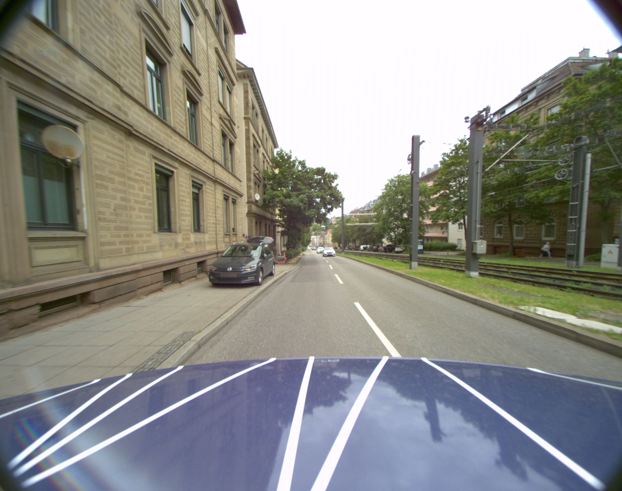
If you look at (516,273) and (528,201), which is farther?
(528,201)

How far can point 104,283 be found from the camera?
189 inches

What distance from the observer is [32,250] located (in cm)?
372

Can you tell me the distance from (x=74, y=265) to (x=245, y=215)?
45.9 feet

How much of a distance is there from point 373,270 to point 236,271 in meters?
9.79

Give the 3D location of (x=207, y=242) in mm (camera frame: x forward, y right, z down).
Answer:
(10161, -4854, -266)

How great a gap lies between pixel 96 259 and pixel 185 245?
355cm

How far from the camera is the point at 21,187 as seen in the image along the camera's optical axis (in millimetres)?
3756

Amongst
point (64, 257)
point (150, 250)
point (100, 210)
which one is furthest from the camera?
point (150, 250)

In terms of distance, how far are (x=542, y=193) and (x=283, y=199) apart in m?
18.9

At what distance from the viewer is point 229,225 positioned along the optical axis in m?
13.0

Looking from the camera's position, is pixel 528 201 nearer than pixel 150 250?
No

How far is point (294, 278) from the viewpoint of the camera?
11.6m

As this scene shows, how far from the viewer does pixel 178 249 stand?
786 cm

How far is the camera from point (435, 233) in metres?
46.3

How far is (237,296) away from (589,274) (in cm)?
1487

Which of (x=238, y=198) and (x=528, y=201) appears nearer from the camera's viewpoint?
(x=238, y=198)

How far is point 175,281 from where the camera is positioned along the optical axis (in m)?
7.75

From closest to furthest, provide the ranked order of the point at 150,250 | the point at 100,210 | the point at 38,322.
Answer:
the point at 38,322 < the point at 100,210 < the point at 150,250

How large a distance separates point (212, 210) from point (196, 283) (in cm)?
373

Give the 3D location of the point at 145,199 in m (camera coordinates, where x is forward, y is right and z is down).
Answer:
(6.28, -4.80, -1.41)

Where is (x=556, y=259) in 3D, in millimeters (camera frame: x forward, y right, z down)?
(20073, 22466, 1012)

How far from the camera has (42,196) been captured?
13.3 feet
